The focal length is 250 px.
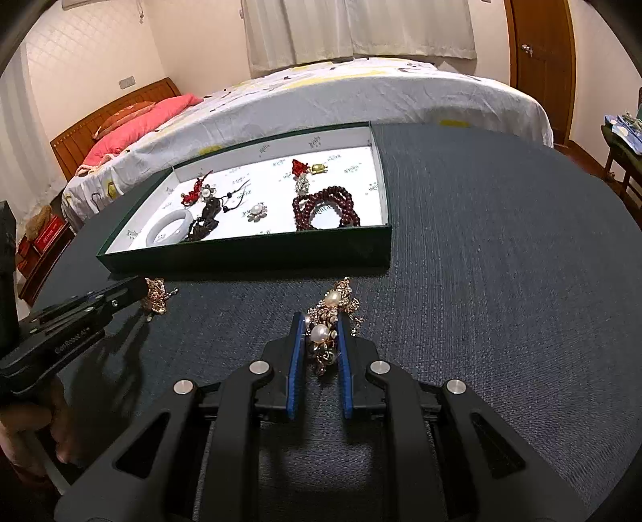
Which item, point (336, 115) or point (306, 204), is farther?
point (336, 115)

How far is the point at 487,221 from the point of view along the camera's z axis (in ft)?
0.585

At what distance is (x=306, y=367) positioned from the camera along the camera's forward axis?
0.129m

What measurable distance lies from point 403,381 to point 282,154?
323 millimetres

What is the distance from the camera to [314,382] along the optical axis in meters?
0.122

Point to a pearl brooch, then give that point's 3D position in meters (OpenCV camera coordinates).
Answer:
(327, 317), at (0.003, 0.029, 0.123)

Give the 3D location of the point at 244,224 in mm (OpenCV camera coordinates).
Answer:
(-73, -33, 230)

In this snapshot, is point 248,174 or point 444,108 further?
point 444,108

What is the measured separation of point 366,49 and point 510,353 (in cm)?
190.2

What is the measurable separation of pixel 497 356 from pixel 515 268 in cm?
7.3

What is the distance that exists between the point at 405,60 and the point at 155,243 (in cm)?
165.2

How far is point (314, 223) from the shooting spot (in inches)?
8.24

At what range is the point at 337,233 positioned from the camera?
0.482 ft

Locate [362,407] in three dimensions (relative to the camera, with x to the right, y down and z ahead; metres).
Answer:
(0.013, 0.044, 0.064)

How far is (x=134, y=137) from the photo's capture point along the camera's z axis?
90.6 centimetres

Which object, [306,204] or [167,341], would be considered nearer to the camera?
[167,341]

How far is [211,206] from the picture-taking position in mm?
252

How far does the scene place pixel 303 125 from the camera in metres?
0.474
